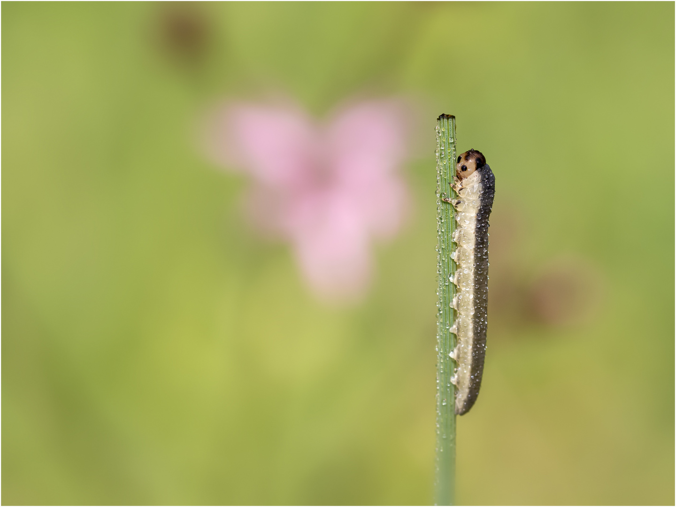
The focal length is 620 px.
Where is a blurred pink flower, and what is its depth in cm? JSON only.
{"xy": [322, 182], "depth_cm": 5.9}
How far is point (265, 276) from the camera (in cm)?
6.4
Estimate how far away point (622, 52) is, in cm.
7.1
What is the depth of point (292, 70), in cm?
6.6
